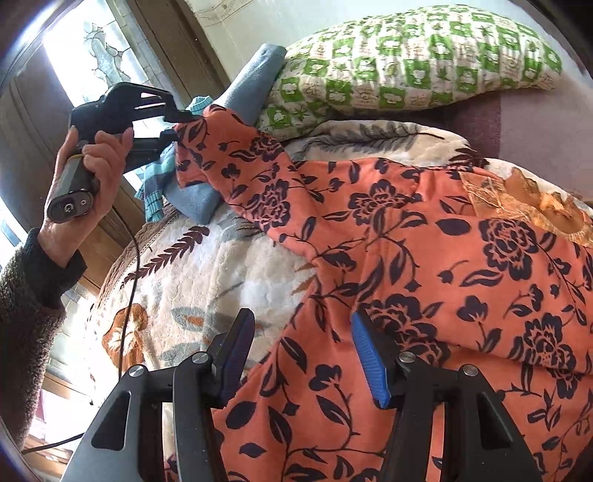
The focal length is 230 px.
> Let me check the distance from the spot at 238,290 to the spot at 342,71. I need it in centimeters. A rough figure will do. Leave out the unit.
33
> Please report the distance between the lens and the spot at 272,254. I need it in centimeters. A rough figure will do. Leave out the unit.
26
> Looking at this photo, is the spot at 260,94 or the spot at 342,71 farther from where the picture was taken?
spot at 260,94
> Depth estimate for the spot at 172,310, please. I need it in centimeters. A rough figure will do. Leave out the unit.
27
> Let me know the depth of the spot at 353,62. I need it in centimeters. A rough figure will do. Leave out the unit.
24
